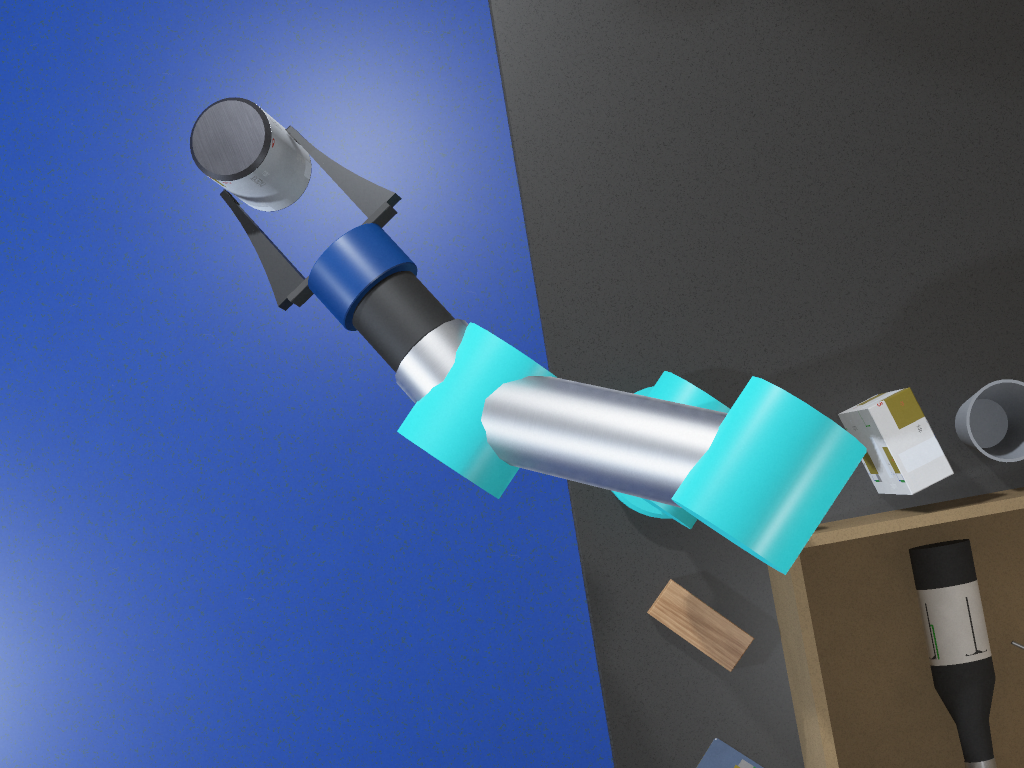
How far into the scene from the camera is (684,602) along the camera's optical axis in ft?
6.703

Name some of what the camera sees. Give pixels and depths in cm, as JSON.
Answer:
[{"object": "can", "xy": [250, 154], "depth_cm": 174.4}, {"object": "box", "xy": [897, 443], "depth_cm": 189.8}]

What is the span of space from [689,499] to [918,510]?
0.553 meters

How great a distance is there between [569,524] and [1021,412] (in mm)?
1068

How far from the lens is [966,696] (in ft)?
6.568

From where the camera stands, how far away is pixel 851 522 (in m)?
1.983

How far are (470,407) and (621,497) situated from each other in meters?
0.411

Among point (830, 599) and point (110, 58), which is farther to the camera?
point (110, 58)

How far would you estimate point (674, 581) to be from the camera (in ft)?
6.774

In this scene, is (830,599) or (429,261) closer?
(830,599)

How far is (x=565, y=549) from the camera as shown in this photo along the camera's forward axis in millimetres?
2993

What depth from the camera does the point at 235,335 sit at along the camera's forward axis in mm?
3006

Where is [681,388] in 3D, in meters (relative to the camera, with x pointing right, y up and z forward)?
(0.154, -0.004, 1.872)

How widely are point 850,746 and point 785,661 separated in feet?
0.348

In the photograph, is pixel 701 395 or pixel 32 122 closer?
pixel 701 395

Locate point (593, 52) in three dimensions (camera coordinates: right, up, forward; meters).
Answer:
(0.083, 0.336, 2.089)

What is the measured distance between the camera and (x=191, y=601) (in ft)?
9.803

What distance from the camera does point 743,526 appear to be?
1.473 metres
